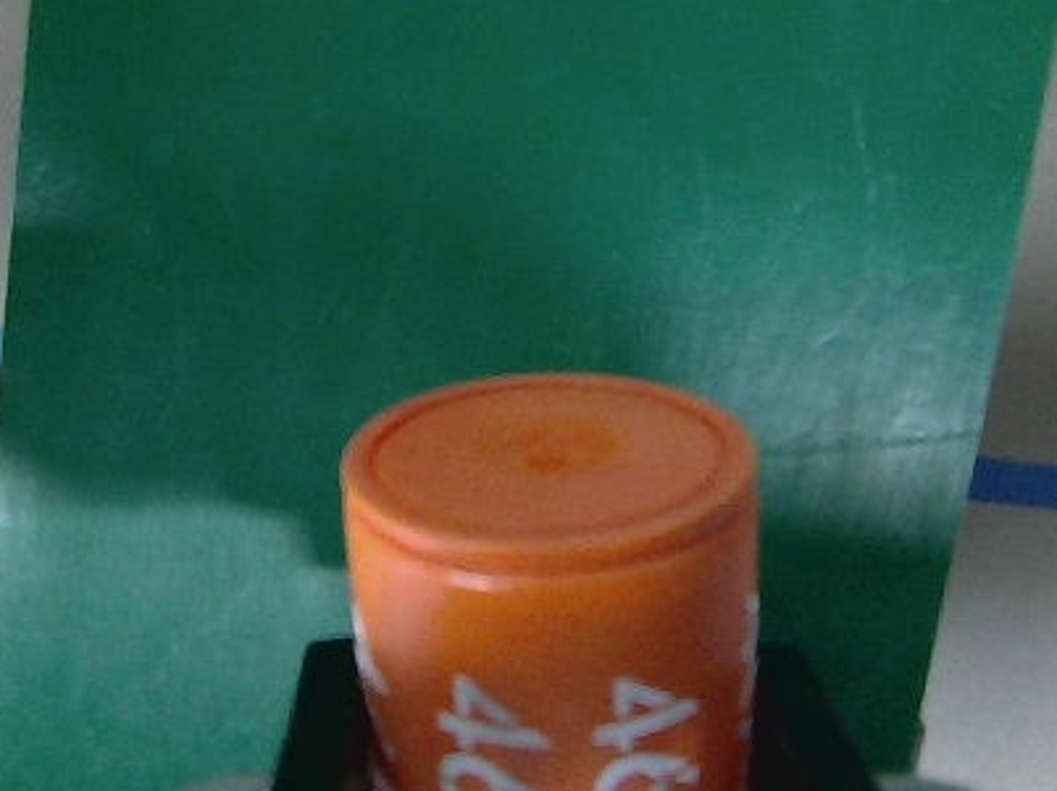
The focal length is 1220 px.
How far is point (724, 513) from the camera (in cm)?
12.7
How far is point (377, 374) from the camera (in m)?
0.182
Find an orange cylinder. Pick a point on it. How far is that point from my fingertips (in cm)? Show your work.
Where the fingertips would meet: at (566, 701), depth ≈ 16.0 cm
Orange cylinder: at (556, 524), depth ≈ 12.5 cm
Forward = object depth - fingertip depth = 12.5 - 16.0 = -3.5 cm
Right of the fingertips ≈ -0.4 cm
Down from the fingertips ≈ -3.1 cm
Straight-line distance = sqrt(forward^2 + right^2 + down^2) = sqrt((-3.5)^2 + (-0.4)^2 + (-3.1)^2) = 4.7 cm
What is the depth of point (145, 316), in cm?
17.9
